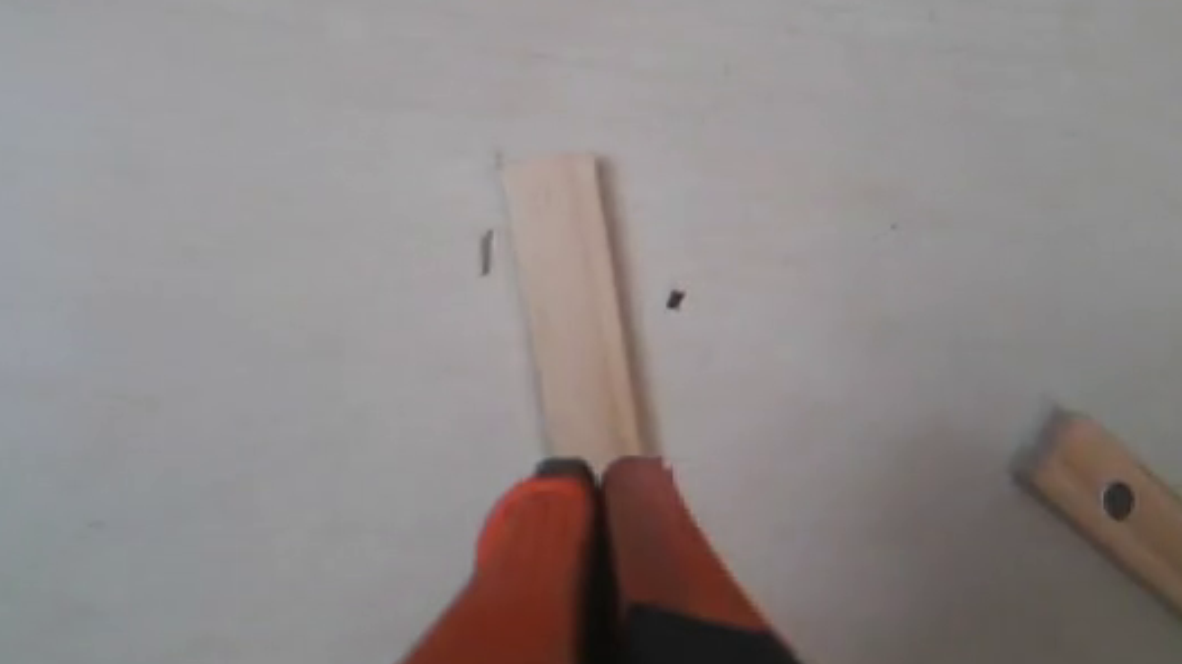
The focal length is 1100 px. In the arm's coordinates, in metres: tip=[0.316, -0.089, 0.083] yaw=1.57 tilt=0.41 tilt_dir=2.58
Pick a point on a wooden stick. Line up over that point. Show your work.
Wooden stick: pixel (1079, 472)
Going straight down, the gripper lands at: (492, 408)
Offset right in the picture ~ 0.120 m
Offset up in the picture ~ -0.016 m
Picture right, in the arm's axes = (cos(yaw), sin(yaw)) = (cos(1.57), sin(1.57)) = (0.001, 1.000)
Picture up, in the arm's axes = (-sin(yaw), cos(yaw)) = (-1.000, 0.001)
Move = offset right * picture right + offset up * picture up = 0.120 * (0.001, 1.000) + (-0.016) * (-1.000, 0.001) = (0.016, 0.120) m
New position = tip + move = (0.316, -0.089) + (0.016, 0.120) = (0.332, 0.031) m
Length of the move = sqrt(0.016**2 + 0.120**2) = 0.121 m
Lined up before moving (within 0.02 m)? 0.121 >= 0.02, so no
